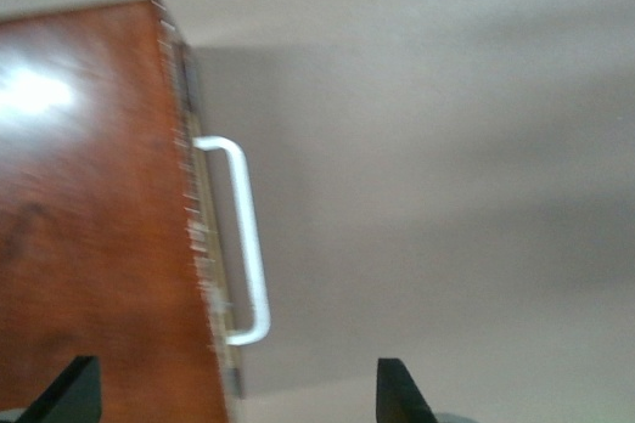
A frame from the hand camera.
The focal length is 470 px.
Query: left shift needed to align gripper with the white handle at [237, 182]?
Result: Yes
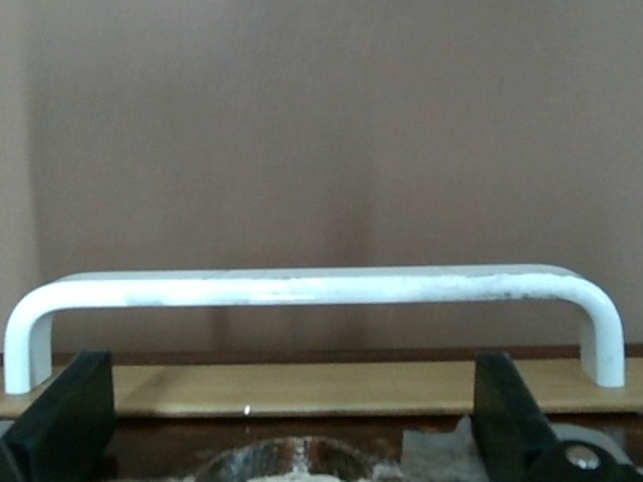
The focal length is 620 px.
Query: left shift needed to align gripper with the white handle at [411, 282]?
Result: No
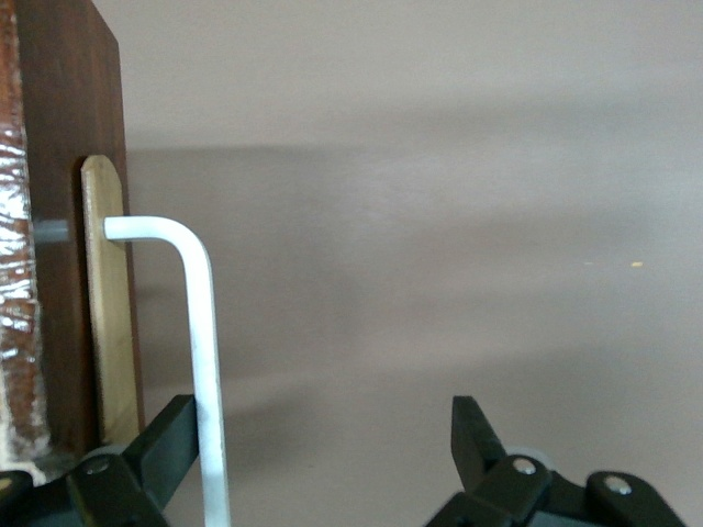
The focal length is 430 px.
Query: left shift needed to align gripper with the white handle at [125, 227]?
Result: Yes
